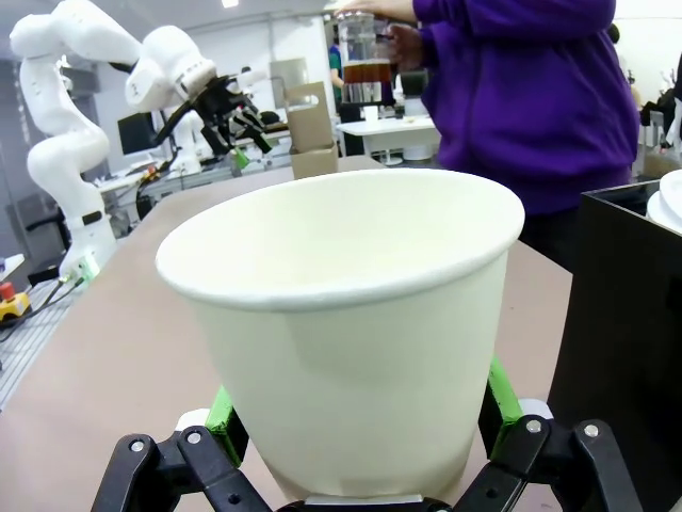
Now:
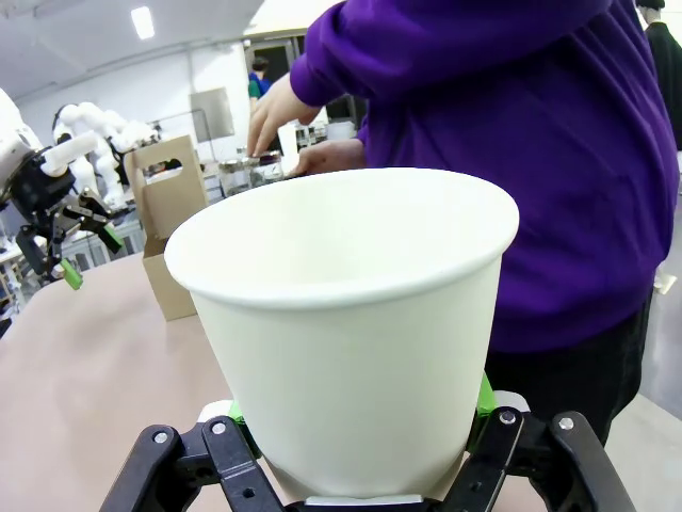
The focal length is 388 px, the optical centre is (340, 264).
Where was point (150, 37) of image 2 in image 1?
[234, 7]
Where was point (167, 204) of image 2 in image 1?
[305, 126]
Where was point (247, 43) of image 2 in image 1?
[327, 17]
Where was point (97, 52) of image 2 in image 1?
[181, 17]
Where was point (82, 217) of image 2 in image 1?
[246, 124]
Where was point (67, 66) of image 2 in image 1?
[151, 29]
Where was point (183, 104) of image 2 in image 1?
[263, 70]
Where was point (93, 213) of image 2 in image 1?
[253, 124]
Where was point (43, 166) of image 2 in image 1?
[229, 85]
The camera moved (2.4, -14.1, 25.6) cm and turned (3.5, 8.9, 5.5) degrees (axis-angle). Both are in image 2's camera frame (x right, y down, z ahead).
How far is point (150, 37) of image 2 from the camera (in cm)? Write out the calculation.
In image 1: (234, 7)
Lens distortion: too large to triangulate
Depth by eye ~ 417.8 cm
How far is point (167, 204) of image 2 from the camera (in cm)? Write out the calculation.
In image 1: (305, 126)
Lens distortion: too large to triangulate
Depth by eye ~ 49.8 cm
